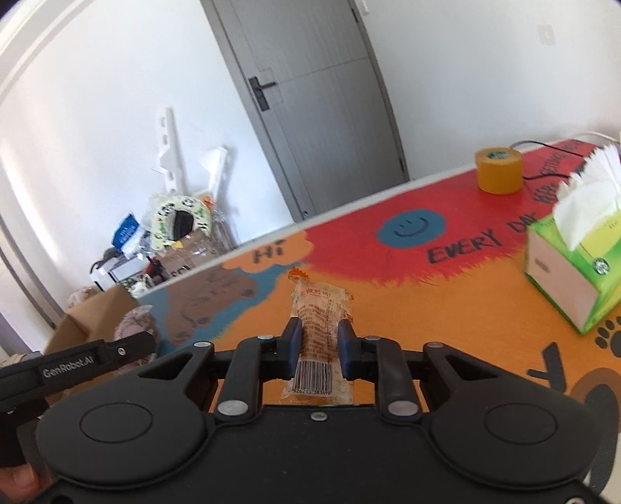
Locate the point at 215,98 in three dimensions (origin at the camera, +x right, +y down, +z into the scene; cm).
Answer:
(-61.6, -93.8, 146.7)

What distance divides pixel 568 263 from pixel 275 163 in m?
1.742

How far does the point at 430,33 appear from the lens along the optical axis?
2.718 feet

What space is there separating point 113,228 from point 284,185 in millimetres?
1321

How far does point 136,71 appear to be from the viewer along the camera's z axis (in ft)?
4.148

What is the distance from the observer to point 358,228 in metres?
0.410

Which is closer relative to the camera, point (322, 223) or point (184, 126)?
point (322, 223)

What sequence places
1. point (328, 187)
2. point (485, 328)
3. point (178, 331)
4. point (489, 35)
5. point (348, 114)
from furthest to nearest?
1. point (328, 187)
2. point (348, 114)
3. point (489, 35)
4. point (178, 331)
5. point (485, 328)

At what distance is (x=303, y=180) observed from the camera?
5.971 ft

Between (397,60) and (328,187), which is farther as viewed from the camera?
(328,187)

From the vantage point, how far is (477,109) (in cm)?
83.1

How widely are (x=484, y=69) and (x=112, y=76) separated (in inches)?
79.13

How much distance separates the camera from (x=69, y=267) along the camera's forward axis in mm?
1837

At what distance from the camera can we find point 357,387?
202mm

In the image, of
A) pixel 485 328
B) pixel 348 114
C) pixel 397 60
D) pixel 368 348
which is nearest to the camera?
pixel 368 348

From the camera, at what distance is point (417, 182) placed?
472 mm

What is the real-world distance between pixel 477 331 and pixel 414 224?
0.191 m

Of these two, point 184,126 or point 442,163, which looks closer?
point 442,163

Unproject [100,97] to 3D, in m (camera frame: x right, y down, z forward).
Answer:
(-1.432, -1.041, 1.277)

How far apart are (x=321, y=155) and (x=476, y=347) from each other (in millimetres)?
1708

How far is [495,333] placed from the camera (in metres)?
0.202

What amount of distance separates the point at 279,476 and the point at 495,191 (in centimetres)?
43.5

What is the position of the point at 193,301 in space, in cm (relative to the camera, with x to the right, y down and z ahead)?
(-18.9, 6.9, 40.6)
